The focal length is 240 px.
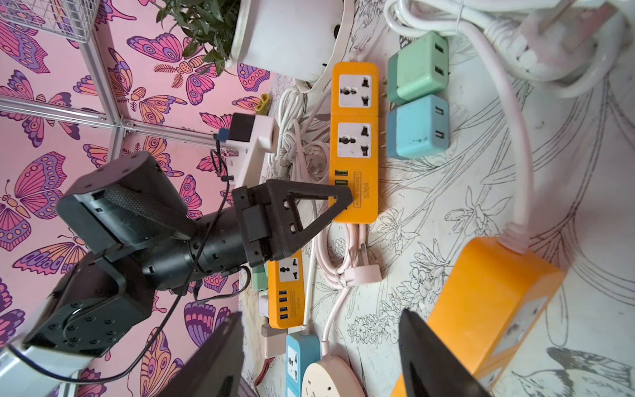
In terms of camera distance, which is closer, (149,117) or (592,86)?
(592,86)

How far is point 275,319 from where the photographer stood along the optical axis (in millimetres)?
369

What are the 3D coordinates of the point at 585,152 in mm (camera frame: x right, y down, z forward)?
(143, -23, 127)

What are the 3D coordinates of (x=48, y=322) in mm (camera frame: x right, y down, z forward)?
(-215, 92, 198)

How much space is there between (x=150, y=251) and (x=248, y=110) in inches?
26.89

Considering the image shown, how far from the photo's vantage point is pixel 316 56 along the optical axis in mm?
349

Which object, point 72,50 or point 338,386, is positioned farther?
point 72,50

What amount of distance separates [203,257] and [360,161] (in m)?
0.17

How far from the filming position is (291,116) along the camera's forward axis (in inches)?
17.55

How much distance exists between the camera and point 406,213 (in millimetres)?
227

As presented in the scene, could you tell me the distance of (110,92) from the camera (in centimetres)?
65.8

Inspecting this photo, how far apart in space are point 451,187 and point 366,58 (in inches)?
7.61

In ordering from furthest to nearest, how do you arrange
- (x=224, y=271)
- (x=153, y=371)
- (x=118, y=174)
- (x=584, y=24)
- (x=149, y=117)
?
(x=149, y=117) → (x=153, y=371) → (x=224, y=271) → (x=118, y=174) → (x=584, y=24)

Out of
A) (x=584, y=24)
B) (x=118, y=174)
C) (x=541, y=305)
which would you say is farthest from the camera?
(x=118, y=174)

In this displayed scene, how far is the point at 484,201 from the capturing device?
16.9 cm

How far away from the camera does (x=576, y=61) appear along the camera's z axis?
0.385 ft

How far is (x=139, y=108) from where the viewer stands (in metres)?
0.77

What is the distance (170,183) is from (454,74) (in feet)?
0.82

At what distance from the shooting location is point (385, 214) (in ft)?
0.82

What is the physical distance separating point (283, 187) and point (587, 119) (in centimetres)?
19.6

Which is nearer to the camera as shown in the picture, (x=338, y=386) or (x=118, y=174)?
(x=118, y=174)

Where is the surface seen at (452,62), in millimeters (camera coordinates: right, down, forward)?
(113, -106, 196)

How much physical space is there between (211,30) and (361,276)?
297 millimetres
